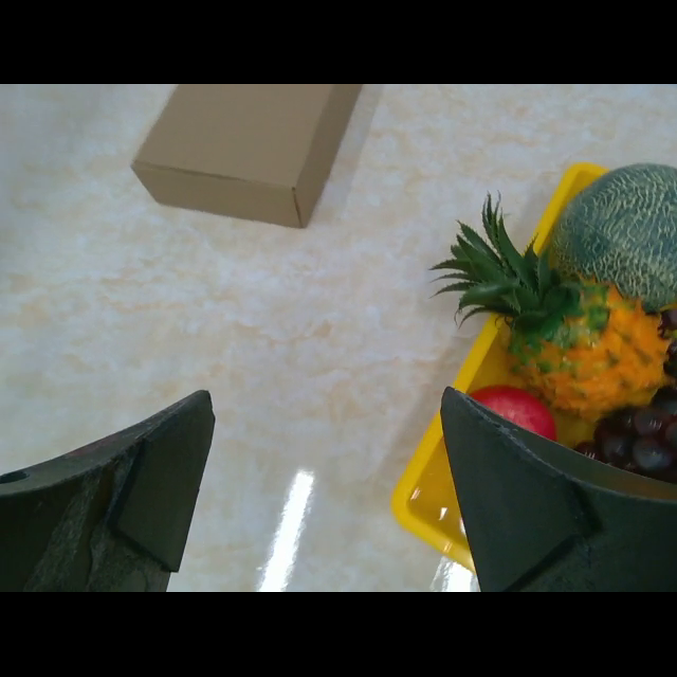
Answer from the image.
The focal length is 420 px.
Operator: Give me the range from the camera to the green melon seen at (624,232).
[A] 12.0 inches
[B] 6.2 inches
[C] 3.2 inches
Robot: [A] 12.0 inches
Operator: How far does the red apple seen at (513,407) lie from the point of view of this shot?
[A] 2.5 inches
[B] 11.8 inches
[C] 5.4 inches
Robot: [B] 11.8 inches
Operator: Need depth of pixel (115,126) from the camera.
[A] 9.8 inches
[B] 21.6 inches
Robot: [B] 21.6 inches
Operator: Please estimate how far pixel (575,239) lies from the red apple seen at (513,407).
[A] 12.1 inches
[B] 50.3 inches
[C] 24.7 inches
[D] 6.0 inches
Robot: [D] 6.0 inches
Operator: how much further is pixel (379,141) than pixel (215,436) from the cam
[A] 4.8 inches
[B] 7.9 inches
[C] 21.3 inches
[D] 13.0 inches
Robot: [A] 4.8 inches
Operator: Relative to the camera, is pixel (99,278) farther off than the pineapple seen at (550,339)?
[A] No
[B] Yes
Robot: [B] Yes
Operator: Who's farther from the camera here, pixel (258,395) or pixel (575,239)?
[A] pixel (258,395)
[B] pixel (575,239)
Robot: [A] pixel (258,395)
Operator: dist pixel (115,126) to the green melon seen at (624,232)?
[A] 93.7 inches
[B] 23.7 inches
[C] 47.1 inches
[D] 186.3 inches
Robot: [B] 23.7 inches
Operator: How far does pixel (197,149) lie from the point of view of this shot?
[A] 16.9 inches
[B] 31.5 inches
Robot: [A] 16.9 inches
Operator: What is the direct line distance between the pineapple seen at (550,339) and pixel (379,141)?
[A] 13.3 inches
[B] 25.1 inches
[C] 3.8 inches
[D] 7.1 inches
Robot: [A] 13.3 inches
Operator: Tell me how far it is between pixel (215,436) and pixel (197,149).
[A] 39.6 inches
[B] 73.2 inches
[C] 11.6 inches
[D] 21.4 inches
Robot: [C] 11.6 inches
